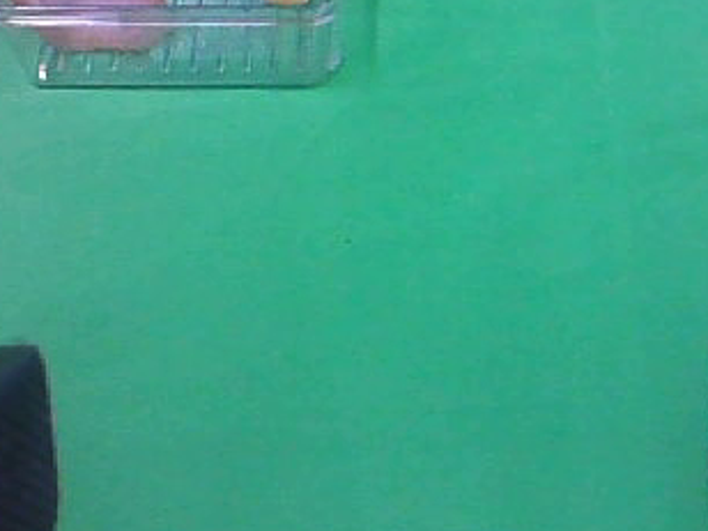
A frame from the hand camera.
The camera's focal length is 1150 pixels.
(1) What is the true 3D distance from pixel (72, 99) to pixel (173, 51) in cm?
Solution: 4.4
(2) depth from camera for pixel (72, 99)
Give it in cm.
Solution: 45.7
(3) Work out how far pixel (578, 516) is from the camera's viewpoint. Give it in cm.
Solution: 36.5
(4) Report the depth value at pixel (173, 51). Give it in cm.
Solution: 45.8
